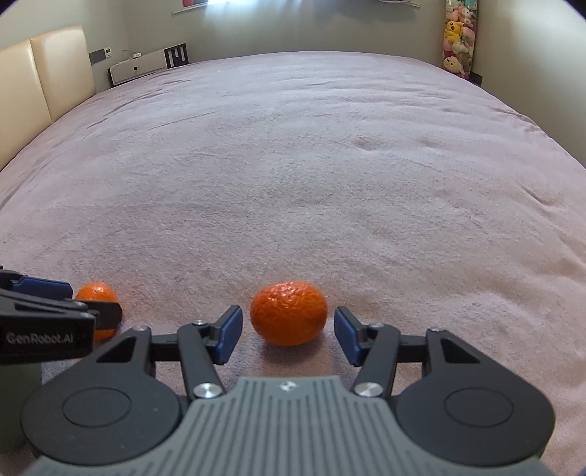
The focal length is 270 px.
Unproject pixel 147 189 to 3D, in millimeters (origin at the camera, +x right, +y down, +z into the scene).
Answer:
(-183, -75, 319)

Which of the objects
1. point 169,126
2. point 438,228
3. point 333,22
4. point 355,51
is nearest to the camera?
point 438,228

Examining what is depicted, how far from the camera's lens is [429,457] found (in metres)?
0.034

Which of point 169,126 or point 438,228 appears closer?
point 438,228

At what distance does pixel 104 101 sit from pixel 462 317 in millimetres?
1414

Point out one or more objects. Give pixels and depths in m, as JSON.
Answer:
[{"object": "pink bed", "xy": [330, 183], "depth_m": 0.289}]

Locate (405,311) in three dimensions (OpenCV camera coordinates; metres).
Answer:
(0.082, 0.045, 0.179)

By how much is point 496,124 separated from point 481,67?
177.5 cm

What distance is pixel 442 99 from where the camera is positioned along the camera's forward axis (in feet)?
1.794

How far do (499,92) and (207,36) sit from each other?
2.208m

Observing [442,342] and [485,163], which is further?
[485,163]

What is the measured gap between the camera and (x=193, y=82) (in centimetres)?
78.5

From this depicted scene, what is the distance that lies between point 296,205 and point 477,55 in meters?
2.352

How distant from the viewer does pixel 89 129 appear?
1.987 ft

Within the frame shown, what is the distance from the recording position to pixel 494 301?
0.564ft

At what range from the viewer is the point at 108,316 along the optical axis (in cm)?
17.2

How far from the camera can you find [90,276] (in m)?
0.224

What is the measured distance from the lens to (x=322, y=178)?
0.297 m
